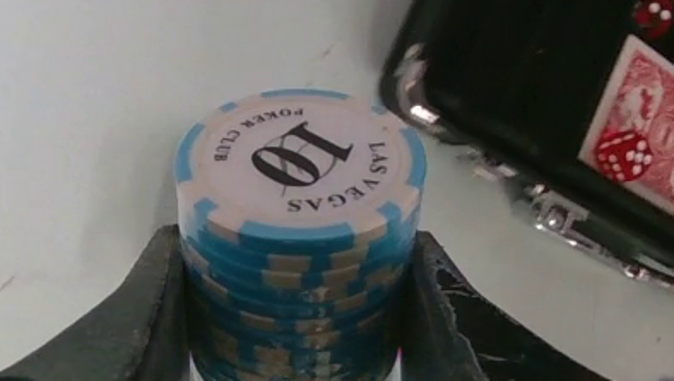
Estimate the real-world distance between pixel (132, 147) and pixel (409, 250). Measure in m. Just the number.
0.196
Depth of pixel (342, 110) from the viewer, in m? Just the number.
0.125
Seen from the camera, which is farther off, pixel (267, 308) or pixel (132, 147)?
pixel (132, 147)
